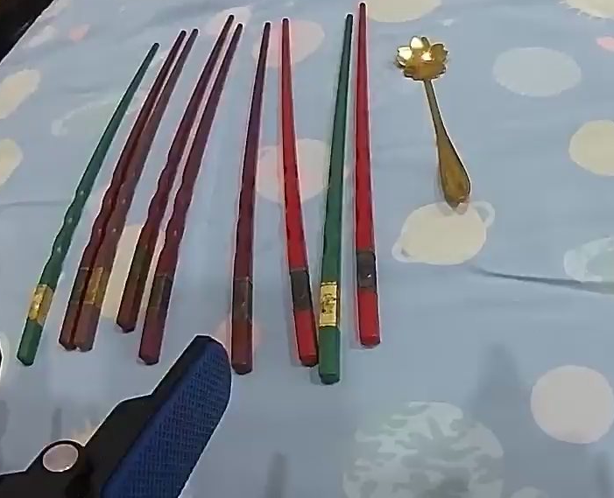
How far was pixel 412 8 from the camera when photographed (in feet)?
1.06

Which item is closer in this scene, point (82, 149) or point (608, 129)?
point (608, 129)

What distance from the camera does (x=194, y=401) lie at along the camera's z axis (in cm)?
10.5

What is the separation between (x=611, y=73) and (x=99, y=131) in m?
0.30

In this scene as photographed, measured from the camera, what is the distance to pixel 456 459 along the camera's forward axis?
16.5 centimetres

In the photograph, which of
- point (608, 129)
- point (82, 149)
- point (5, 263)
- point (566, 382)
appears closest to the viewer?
point (566, 382)

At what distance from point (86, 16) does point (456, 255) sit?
402 mm

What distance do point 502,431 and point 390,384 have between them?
42 millimetres

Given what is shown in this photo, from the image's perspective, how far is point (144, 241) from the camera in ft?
0.83

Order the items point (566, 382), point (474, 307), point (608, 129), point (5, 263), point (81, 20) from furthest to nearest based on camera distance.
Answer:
point (81, 20) → point (5, 263) → point (608, 129) → point (474, 307) → point (566, 382)

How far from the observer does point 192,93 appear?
318 millimetres

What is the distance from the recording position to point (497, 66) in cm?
27.4

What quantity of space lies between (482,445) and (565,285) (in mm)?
72

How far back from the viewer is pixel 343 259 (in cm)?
22.4

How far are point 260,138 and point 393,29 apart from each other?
0.11 m

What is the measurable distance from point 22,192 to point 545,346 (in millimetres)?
298

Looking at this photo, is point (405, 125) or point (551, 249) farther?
point (405, 125)

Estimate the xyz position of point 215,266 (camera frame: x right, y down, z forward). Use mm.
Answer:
(-41, 8, 237)

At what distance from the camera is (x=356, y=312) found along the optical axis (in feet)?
0.68

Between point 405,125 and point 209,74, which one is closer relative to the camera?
point 405,125

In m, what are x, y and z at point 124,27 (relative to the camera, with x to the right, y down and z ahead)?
(-0.155, -0.168, 0.395)

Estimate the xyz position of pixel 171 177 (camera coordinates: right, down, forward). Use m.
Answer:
(-0.072, -0.035, 0.275)

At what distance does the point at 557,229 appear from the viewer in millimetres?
206
